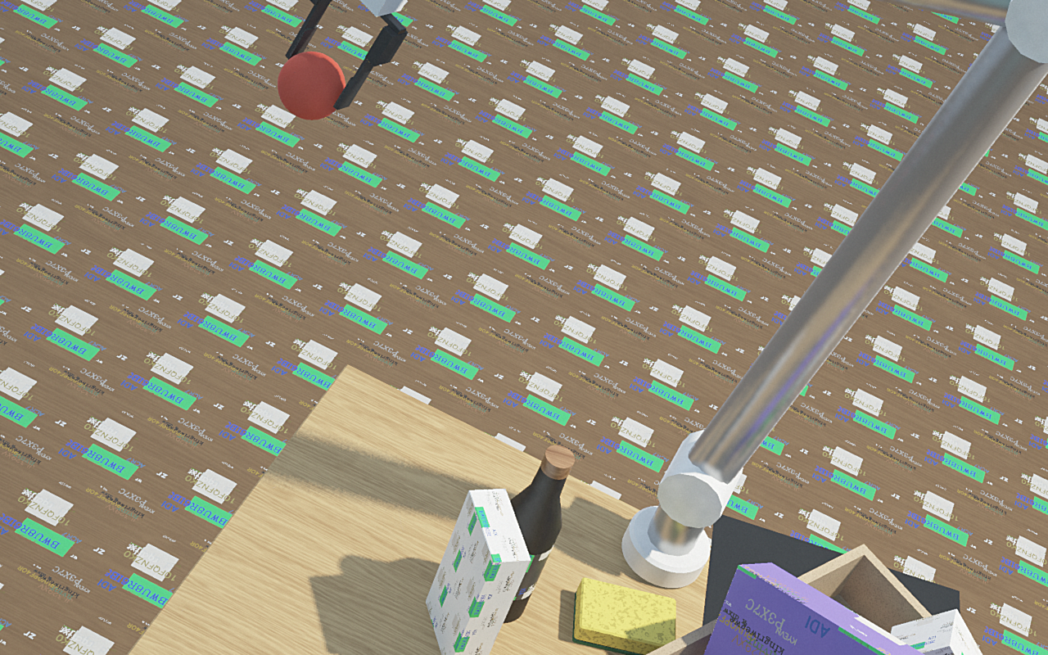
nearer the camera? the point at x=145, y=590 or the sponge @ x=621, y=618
Should be the sponge @ x=621, y=618.

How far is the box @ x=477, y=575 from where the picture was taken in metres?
It's about 1.72 m away.

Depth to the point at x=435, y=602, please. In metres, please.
Roughly 1.82 m from the viewpoint.

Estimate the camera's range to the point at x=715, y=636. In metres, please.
Close to 1.80 m.

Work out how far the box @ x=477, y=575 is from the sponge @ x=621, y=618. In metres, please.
My estimate is 0.23 m.

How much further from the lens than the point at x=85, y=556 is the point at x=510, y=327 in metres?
That's about 0.69 m.

